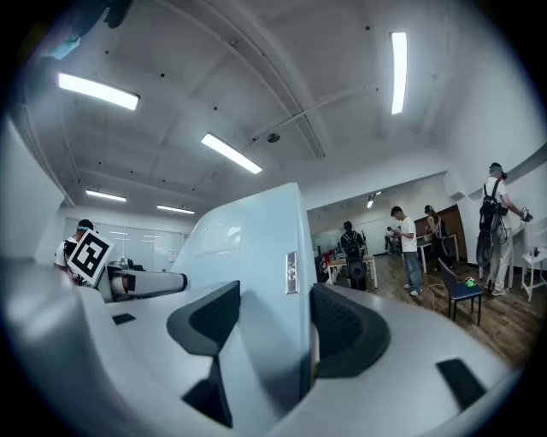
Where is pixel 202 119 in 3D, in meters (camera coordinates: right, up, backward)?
(-1.397, 1.960, -1.944)

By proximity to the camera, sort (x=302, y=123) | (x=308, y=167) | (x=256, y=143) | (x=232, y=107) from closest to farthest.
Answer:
1. (x=232, y=107)
2. (x=302, y=123)
3. (x=256, y=143)
4. (x=308, y=167)

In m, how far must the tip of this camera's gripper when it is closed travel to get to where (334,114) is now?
3.113

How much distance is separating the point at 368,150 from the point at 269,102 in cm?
250.9

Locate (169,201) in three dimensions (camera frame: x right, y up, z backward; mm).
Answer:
(-4236, 706, -4338)

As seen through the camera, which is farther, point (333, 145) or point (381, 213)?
point (381, 213)

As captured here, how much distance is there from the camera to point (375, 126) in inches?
84.86

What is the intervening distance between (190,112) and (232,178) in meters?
2.357

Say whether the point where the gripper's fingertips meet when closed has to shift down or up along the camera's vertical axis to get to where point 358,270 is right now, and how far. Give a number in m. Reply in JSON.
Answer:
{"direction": "down", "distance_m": 1.095}

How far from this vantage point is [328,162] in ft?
9.989

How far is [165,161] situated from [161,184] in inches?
43.78

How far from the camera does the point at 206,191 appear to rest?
444.9cm

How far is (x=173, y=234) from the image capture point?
4.237m

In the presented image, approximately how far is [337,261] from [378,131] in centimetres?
362.8

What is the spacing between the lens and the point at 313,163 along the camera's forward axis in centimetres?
326.0

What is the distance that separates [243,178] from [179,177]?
2071 millimetres

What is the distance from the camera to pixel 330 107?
1854 mm

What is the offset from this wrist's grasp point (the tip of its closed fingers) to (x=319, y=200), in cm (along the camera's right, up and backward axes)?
(110.5, 52.6, -295.5)

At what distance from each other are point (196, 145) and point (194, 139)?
178mm

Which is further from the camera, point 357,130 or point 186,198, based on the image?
point 186,198

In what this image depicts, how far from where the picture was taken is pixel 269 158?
10.860 ft

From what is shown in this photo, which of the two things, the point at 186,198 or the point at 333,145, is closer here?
the point at 333,145

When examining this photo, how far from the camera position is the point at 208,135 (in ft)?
4.963

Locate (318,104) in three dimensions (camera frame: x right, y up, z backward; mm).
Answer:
(654, 1723, -1496)

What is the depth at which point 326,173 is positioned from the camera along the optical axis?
3043 mm

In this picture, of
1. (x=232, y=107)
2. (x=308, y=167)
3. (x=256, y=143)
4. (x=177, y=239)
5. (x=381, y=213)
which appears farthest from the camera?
(x=381, y=213)

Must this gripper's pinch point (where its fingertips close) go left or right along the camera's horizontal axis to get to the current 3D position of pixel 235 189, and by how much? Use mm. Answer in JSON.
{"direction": "left", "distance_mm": 1476}
